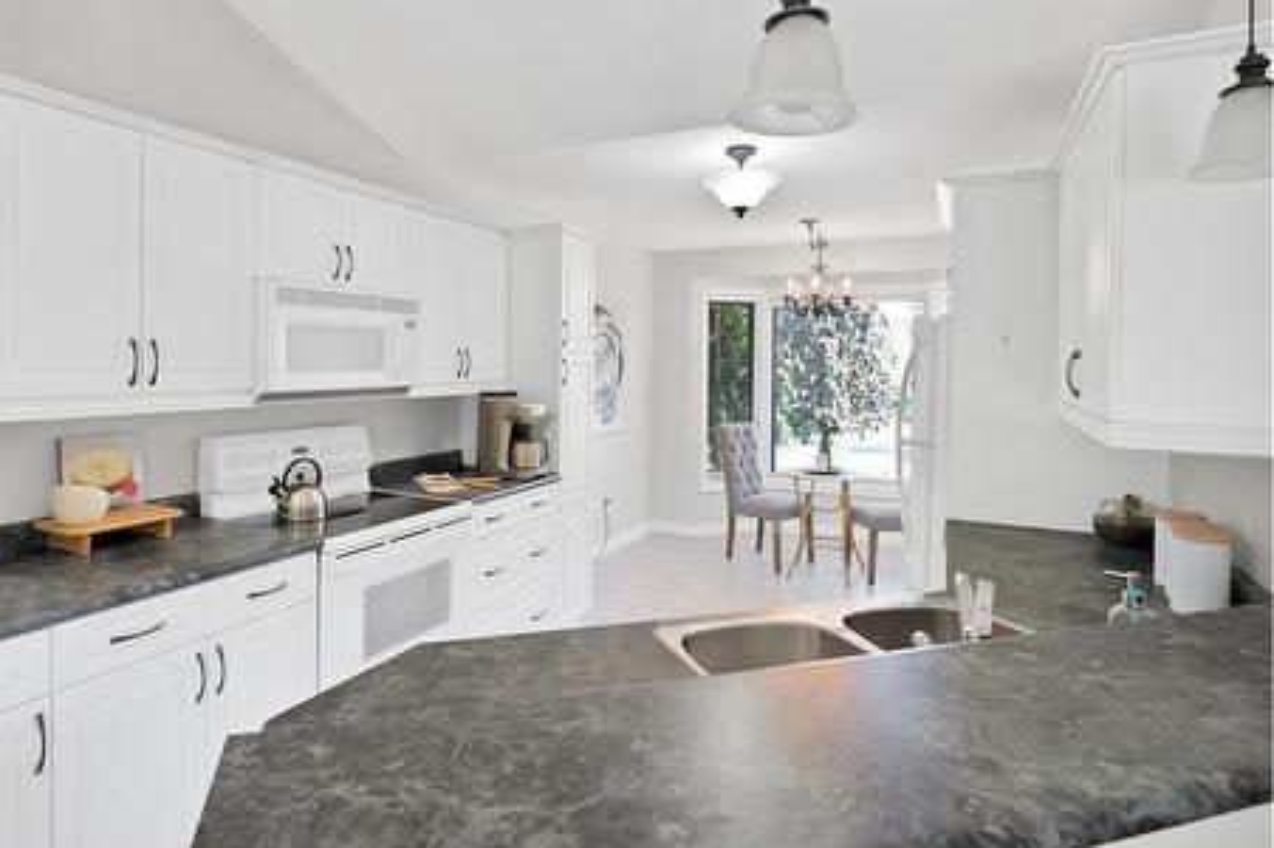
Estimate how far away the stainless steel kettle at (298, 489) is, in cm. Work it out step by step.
Opposite edges: (298, 454), (298, 524)
Real size: about 26.8 cm
Size in the image = 524 - 454 = 70 px
Focal length: about 790 px
Depth = focal length * real size / size in the image = 790 * 26.8 / 70 = 302.5 cm
